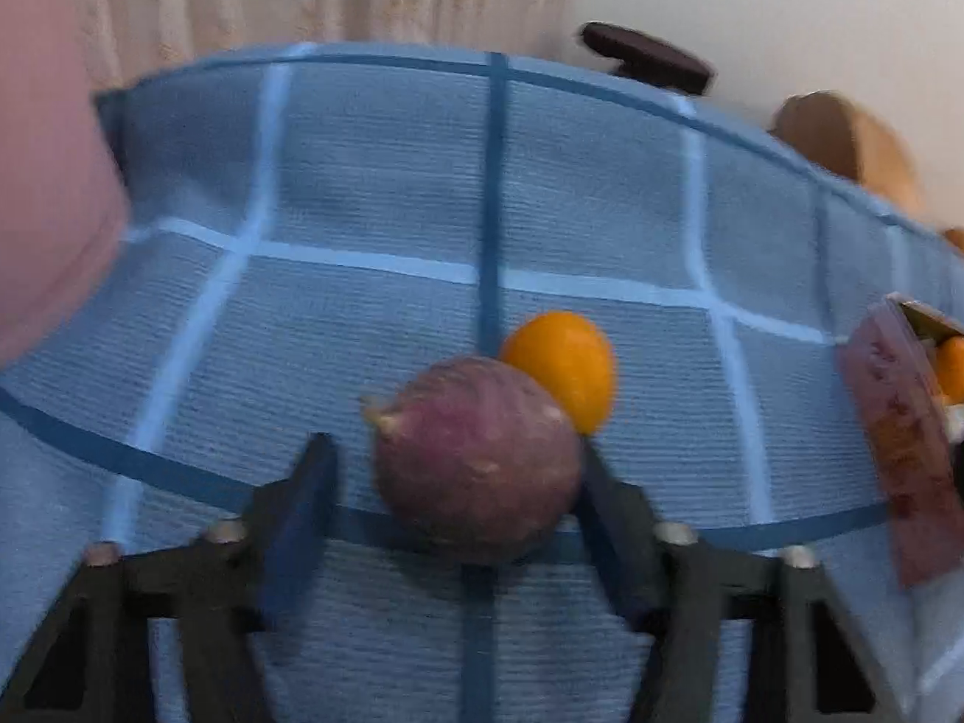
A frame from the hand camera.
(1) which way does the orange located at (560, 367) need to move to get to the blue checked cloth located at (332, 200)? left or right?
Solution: Left
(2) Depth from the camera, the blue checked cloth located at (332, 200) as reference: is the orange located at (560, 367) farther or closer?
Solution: Closer
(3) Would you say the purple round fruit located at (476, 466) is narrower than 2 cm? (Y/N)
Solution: N
